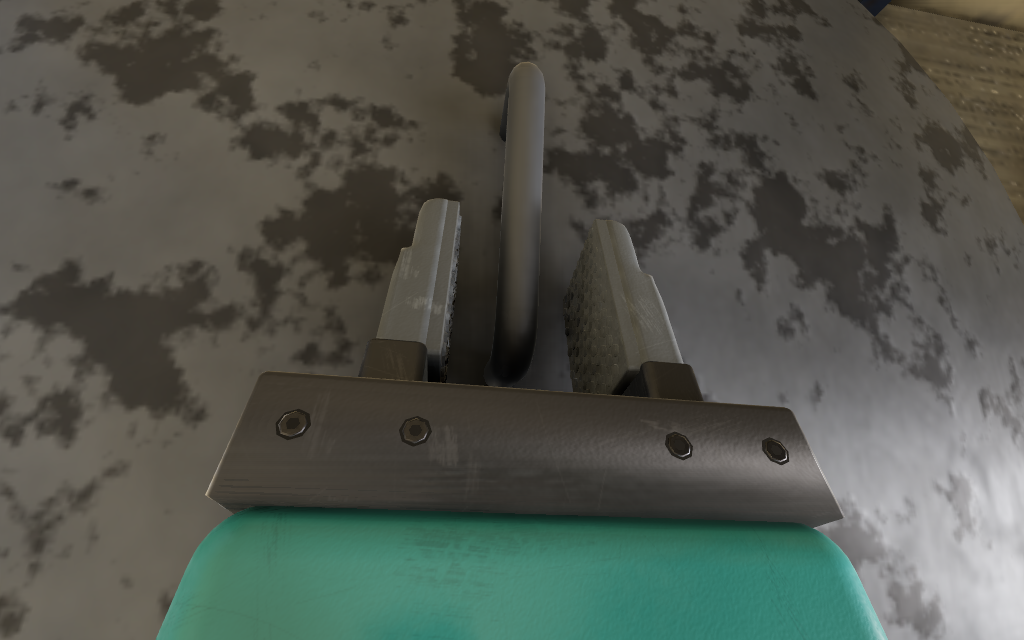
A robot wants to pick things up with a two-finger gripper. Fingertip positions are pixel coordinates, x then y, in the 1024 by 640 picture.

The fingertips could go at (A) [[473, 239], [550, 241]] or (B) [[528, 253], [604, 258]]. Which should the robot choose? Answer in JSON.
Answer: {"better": "A", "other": "finger_hits_object"}

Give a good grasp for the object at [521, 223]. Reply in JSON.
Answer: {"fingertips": [[463, 236], [559, 245]]}

